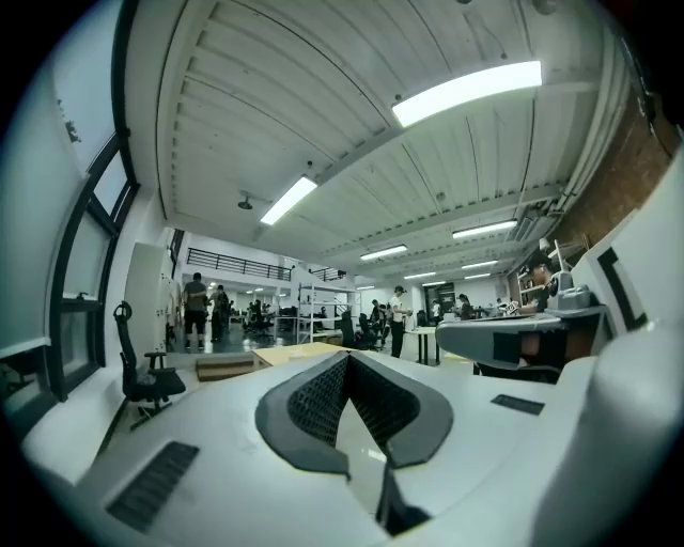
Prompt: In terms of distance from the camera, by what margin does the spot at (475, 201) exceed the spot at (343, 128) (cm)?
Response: 86

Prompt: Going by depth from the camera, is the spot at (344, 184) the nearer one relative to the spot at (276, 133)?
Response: no

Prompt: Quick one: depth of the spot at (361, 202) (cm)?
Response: 237

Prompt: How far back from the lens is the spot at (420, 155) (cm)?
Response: 147

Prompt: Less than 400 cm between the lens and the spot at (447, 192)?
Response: yes

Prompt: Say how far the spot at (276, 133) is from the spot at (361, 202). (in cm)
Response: 151

